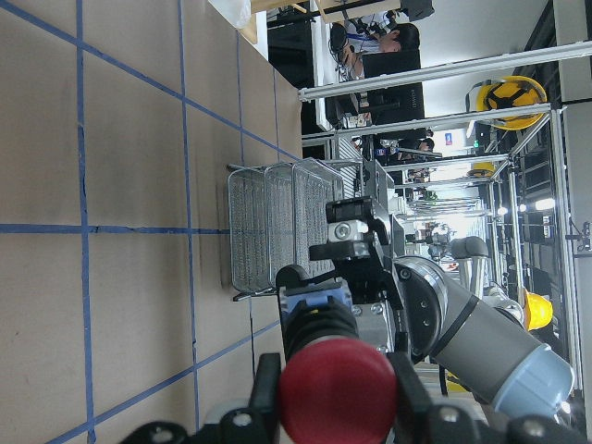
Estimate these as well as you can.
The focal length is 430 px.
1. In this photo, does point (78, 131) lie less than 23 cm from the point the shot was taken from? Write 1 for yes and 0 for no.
0
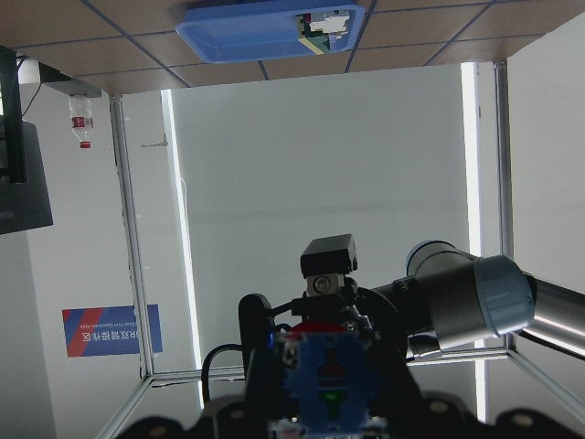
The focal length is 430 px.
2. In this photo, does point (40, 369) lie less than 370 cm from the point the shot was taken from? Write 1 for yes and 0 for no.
1
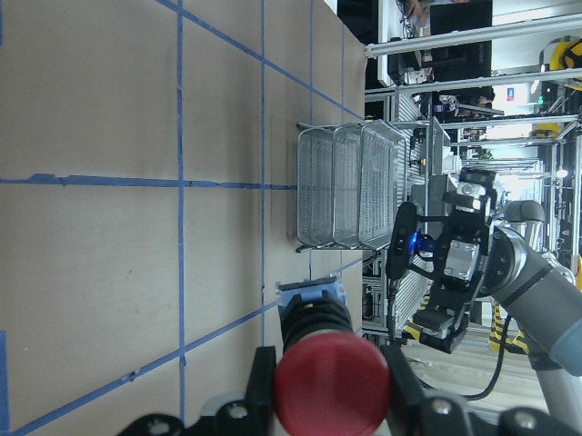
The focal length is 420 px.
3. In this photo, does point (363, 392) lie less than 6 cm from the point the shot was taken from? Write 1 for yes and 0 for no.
0
